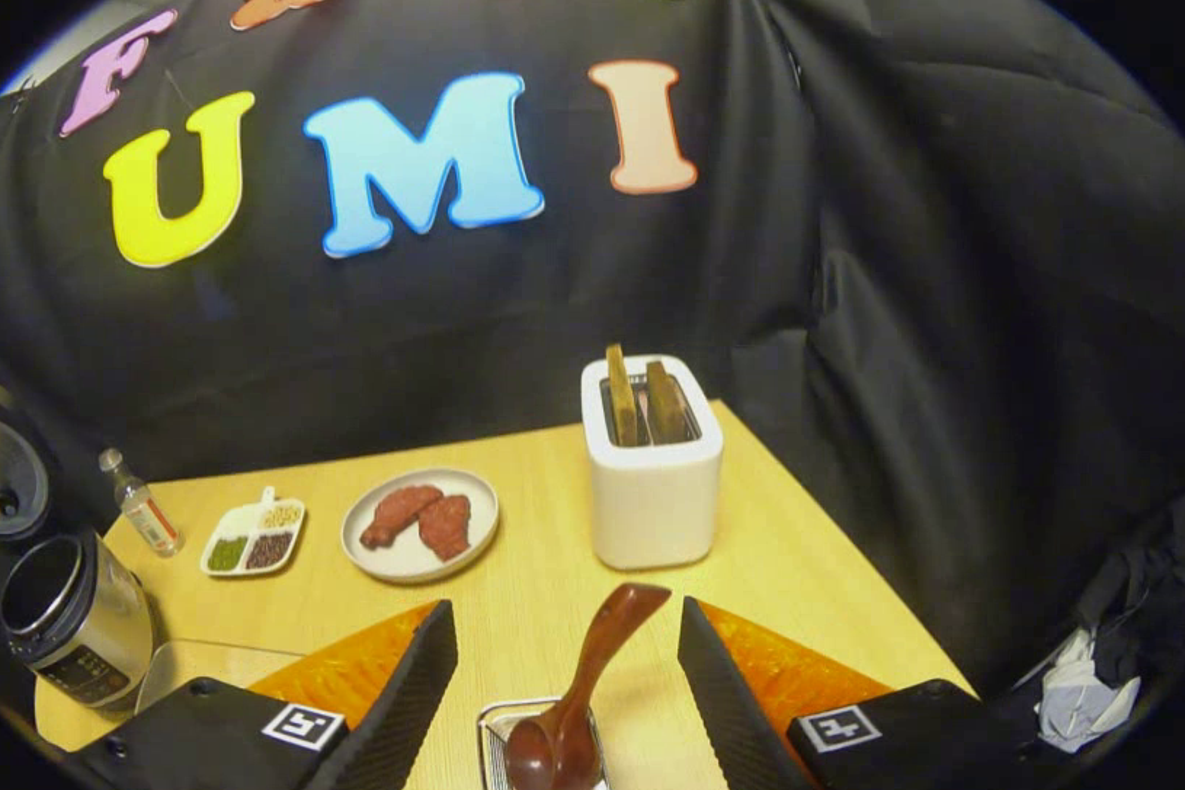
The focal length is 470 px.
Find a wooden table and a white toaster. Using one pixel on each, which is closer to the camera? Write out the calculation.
Wooden table: at (772, 520), depth ≈ 48.7 cm
White toaster: at (652, 485), depth ≈ 39.0 cm
Depths: 39.0 < 48.7
Closer: white toaster
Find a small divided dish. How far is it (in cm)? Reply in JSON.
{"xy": [253, 536], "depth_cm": 52.3}
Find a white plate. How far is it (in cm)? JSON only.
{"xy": [412, 566], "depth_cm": 48.1}
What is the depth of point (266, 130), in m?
0.485
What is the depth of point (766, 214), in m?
0.729
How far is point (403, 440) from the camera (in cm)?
79.3
